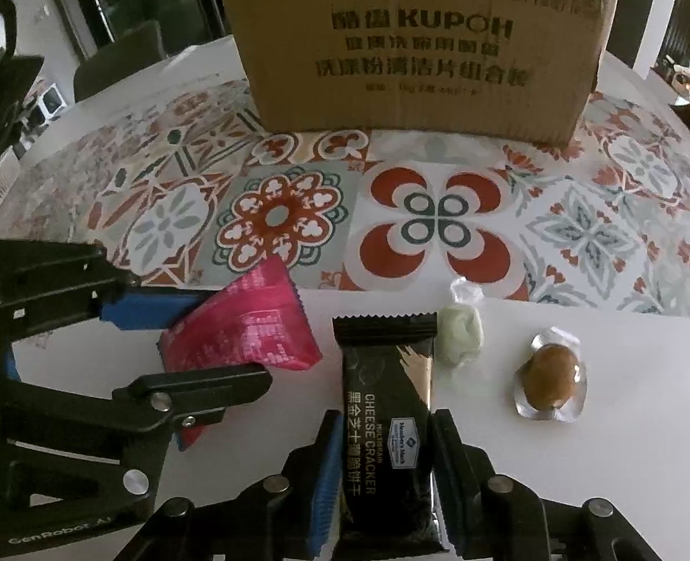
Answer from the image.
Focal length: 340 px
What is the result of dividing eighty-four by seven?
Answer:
Eighty-four divided by seven is twelve.
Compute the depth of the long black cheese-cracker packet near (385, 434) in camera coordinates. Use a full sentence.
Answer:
The long black cheese-cracker packet near (385, 434) sits 0.105m from the camera.
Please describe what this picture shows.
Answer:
Robotic grippers are positioned around a black cheese cracker packet and a pink packet on a white surface, with two small wrapped items to the right and a large brown box behind on a patterned table covering.
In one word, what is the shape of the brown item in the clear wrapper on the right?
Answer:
Round
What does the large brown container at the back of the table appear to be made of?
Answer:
Corrugated cardboard
